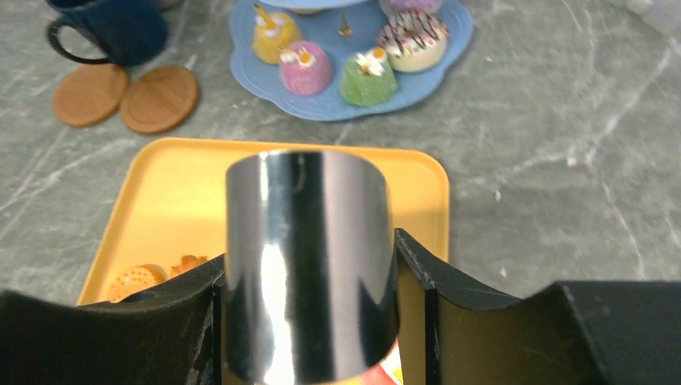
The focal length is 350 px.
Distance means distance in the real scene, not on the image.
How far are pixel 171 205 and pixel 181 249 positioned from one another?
1.87 inches

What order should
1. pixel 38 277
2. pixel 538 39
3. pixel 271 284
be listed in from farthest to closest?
pixel 538 39 → pixel 38 277 → pixel 271 284

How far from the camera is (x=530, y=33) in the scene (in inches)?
14.58

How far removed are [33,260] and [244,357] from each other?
37.0cm

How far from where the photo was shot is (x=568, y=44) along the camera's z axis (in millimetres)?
359

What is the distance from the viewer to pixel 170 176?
348mm

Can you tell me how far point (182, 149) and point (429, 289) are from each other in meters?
0.341

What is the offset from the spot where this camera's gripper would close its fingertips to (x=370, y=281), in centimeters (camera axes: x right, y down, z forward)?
(1.2, 0.7, -5.1)

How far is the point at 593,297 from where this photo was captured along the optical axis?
33 mm

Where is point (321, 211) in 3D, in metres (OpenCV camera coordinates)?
(-0.007, 0.005, 0.094)

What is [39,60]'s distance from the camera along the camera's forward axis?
440 millimetres

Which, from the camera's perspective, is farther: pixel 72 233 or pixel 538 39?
pixel 538 39

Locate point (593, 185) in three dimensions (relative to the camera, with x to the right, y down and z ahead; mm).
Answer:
(214, -5, 301)

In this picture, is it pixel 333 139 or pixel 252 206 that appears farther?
pixel 333 139

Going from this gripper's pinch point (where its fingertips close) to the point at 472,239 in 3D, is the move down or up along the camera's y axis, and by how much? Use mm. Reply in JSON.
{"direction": "down", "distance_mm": 22}

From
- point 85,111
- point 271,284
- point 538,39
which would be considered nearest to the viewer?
point 271,284

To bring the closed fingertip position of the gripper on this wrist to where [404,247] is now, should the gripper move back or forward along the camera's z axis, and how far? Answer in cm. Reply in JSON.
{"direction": "back", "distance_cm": 3.3}

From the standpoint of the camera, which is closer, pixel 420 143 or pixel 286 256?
pixel 286 256

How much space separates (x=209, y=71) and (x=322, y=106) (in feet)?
0.499

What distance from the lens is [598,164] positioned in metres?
0.307

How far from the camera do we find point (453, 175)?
1.045ft

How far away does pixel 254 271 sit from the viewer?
92 millimetres

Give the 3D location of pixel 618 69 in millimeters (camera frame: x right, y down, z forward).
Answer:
(269, -121, 342)

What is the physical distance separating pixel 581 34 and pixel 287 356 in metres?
0.432

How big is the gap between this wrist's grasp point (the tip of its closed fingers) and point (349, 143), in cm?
20.5

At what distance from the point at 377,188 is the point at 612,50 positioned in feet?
1.254

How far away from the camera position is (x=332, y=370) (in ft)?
0.284
